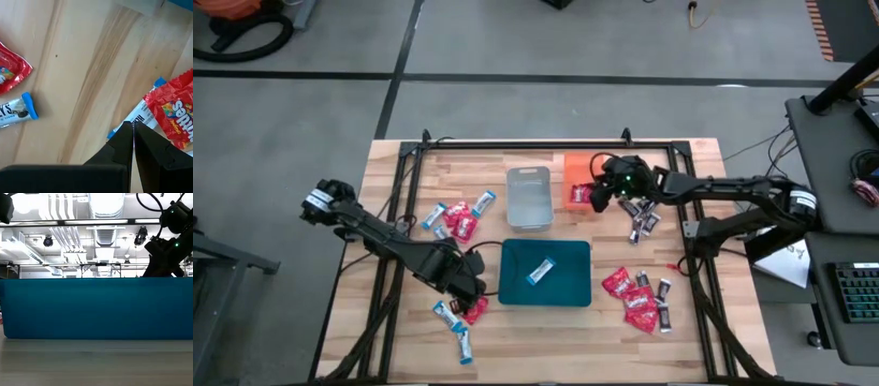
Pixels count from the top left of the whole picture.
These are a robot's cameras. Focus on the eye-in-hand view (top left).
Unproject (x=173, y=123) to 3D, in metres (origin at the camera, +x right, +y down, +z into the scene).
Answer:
(0.080, 0.028, 0.171)

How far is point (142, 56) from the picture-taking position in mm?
181

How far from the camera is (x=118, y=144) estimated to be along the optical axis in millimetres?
72

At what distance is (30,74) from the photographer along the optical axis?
214 mm

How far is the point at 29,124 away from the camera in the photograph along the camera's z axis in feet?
0.752

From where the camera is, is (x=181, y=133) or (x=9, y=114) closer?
(x=181, y=133)

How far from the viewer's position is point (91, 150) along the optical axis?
21.9 centimetres

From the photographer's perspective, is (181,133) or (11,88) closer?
(181,133)

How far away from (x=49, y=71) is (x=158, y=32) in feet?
0.418

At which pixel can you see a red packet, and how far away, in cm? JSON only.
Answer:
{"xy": [190, 105], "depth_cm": 16.4}

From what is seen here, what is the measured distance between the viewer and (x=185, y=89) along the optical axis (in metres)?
0.161

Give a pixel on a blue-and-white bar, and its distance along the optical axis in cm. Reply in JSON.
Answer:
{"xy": [138, 116], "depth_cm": 18.5}

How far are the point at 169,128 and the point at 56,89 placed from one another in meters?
0.134

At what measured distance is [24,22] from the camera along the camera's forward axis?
0.201 meters

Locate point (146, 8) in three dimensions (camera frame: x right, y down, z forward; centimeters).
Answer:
(5.0, -8.9, 17.0)

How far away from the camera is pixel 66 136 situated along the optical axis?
8.75 inches

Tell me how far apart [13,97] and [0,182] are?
0.204 meters

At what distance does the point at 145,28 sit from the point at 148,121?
0.323ft

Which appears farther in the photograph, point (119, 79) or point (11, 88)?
point (11, 88)
